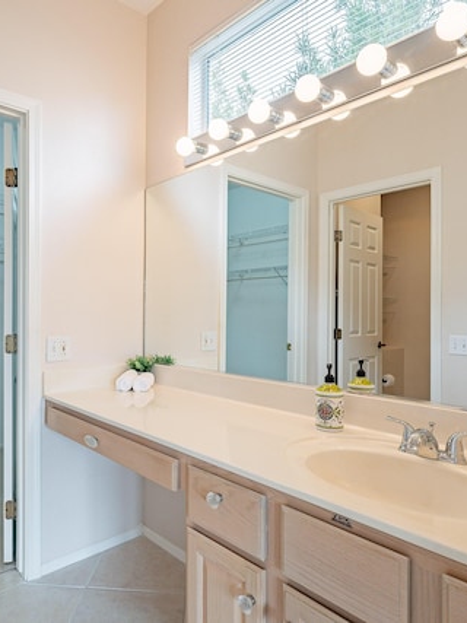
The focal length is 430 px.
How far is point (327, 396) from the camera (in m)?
1.365
